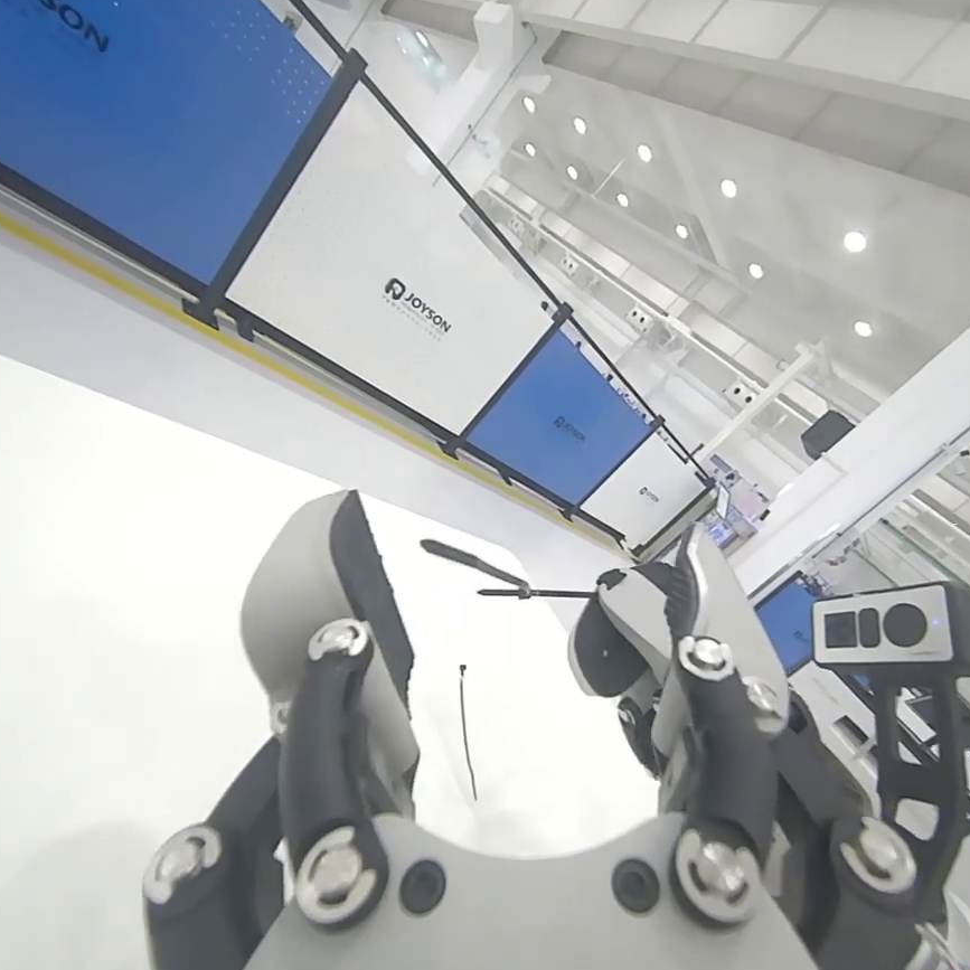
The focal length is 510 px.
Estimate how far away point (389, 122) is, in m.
1.717
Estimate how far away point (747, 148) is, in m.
3.940
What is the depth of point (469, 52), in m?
5.283
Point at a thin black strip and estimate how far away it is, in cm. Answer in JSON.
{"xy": [351, 65], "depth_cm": 159.4}
